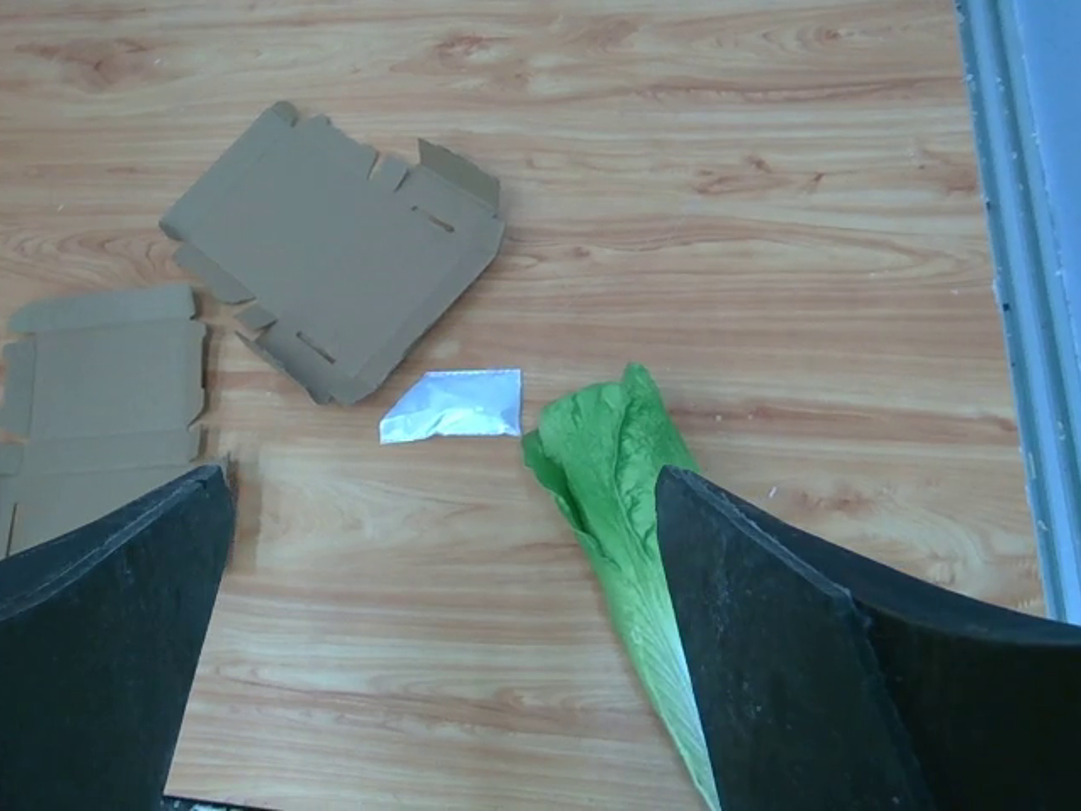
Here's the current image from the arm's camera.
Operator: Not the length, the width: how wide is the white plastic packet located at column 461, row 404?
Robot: Something like 4 centimeters.
